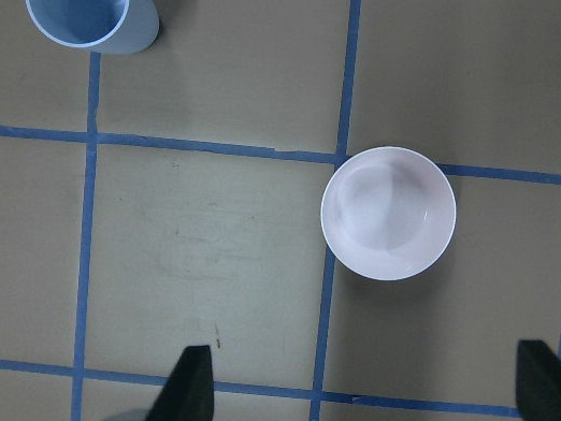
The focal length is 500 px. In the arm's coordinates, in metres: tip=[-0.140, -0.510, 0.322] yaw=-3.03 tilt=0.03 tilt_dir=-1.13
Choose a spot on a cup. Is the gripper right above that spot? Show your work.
Cup: at (86, 1)
Spot straight below the gripper: (338, 208)
Error right in the image ~ -0.226 m
Error up in the image ~ 0.193 m
Image right, in the arm's axes = (cos(yaw), sin(yaw)) = (cos(-3.03), sin(-3.03)) = (-0.994, -0.111)
Image up, in the arm's axes = (-sin(yaw), cos(yaw)) = (0.111, -0.994)
Move = error right * image right + error up * image up = -0.226 * (-0.994, -0.111) + 0.193 * (0.111, -0.994) = (0.246, -0.167) m
Goal = tip + move = (-0.140, -0.510) + (0.246, -0.167) = (0.106, -0.677) m
Distance to move = sqrt(0.246**2 + (-0.167)**2) = 0.297 m
Lined up (within 0.02 m)? 0.297 >= 0.02, so no
